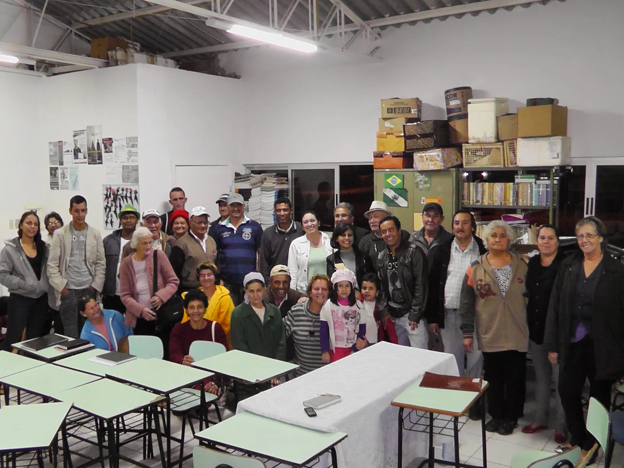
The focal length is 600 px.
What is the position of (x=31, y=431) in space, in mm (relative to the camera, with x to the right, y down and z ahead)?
(-1381, 974, 2965)

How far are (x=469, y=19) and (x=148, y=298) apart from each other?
4537 mm

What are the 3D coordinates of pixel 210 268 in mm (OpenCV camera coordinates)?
(-850, 290, 5059)

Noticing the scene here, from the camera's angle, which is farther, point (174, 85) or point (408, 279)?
point (174, 85)

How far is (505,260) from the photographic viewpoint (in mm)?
4434

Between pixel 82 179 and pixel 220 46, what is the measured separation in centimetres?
260

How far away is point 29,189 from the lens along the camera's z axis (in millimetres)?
8328

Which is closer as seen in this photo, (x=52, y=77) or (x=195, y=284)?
(x=195, y=284)

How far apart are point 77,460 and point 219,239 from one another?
8.30 feet

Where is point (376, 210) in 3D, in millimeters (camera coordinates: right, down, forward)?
(587, -214, 5473)

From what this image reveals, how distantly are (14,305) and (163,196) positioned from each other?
2435 mm

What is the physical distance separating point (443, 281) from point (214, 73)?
212 inches

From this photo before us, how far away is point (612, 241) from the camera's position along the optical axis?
604 centimetres

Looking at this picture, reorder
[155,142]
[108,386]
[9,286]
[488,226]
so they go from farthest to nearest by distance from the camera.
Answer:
[155,142] → [9,286] → [488,226] → [108,386]

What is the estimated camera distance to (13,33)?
25.4 feet

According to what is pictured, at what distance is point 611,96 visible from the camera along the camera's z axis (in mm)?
5910

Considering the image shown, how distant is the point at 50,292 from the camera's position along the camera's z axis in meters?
5.73

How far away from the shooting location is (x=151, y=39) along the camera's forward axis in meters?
8.50

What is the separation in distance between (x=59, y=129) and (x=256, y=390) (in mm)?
5622

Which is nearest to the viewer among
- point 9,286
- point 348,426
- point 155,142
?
point 348,426

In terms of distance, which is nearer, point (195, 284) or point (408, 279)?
point (408, 279)

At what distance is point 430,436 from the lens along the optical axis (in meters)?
3.18

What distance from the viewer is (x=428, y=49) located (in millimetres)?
6965
